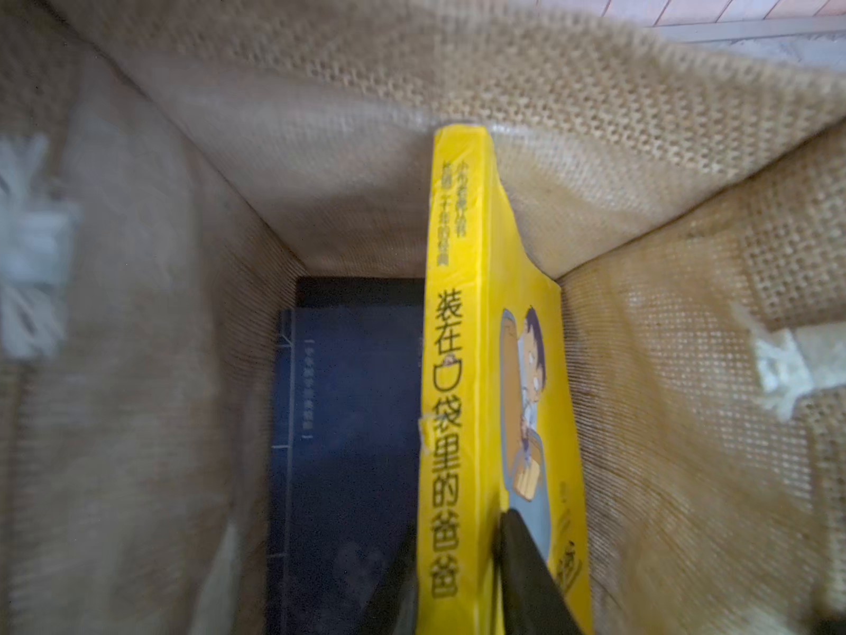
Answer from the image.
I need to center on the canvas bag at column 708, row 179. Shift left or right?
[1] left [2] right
2
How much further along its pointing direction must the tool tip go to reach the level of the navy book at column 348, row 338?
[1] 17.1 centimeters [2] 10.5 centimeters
2
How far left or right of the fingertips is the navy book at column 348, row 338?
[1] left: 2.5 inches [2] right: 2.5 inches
1
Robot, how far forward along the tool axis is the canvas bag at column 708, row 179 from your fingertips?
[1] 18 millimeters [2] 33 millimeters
2
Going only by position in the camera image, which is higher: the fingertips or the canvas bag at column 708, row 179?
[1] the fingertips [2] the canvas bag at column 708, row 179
2
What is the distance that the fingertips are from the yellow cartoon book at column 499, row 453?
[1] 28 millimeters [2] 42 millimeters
1
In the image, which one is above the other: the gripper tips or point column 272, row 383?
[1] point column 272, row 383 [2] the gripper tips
1
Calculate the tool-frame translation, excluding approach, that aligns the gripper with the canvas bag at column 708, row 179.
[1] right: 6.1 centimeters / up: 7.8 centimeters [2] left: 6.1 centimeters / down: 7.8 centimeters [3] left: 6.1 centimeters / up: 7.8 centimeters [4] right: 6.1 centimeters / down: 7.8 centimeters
1
